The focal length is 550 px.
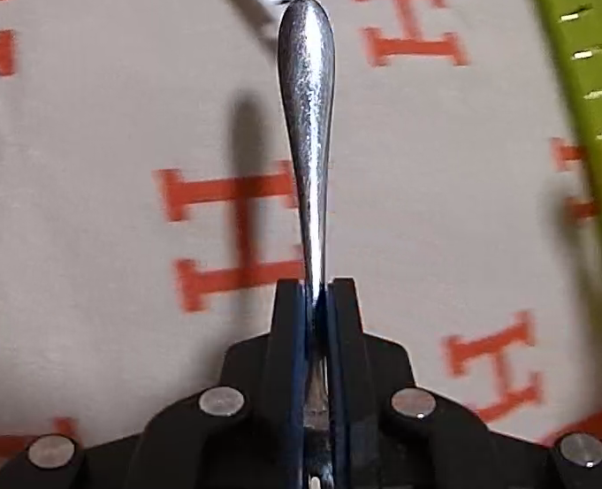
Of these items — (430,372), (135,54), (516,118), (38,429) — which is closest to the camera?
(38,429)

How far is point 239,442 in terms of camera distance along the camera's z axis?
78 millimetres

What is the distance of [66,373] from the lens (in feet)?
0.48

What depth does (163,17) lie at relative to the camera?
0.17 metres

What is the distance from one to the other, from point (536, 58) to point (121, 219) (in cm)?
19.9

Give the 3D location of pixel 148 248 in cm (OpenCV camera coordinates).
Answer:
(-4.6, 0.2, 16.0)

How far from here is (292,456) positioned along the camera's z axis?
0.08 m

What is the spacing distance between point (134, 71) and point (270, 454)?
131 mm

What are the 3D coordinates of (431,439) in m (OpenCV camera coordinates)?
(0.019, 0.029, 0.074)

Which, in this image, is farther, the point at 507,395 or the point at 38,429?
the point at 507,395

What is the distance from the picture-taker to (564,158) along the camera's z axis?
23.0 cm

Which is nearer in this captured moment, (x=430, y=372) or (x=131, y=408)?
(x=131, y=408)

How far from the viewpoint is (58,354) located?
14.6 cm

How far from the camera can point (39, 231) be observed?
148 mm

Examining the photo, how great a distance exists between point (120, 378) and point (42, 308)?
0.100 feet

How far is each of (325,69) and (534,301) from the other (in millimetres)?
139

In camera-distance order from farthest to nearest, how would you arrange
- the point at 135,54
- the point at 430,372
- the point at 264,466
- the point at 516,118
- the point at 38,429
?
the point at 516,118 → the point at 430,372 → the point at 135,54 → the point at 38,429 → the point at 264,466

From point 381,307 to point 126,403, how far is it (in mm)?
90

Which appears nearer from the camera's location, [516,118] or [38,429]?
[38,429]

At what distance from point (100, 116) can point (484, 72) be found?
0.519ft

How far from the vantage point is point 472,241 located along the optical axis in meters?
0.20

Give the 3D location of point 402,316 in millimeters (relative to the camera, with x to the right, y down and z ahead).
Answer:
(36, 26, 189)

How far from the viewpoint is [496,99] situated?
0.712ft
